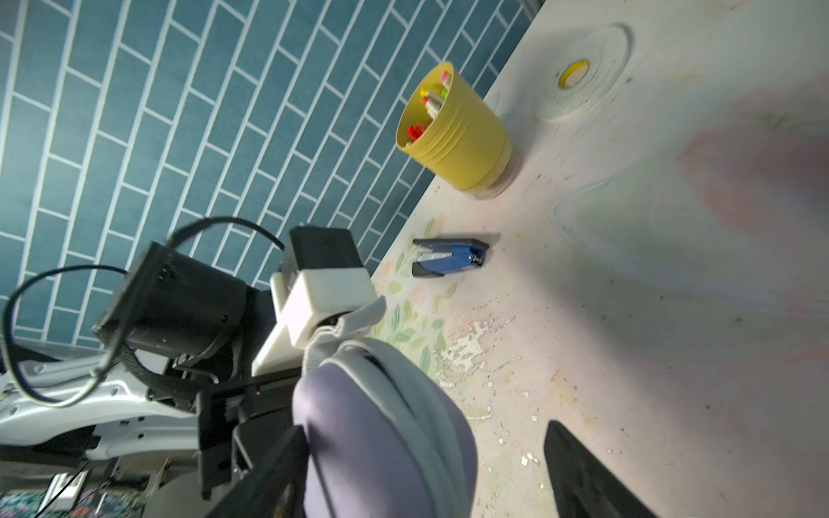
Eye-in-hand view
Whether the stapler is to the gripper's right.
yes

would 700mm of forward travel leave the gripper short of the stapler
no

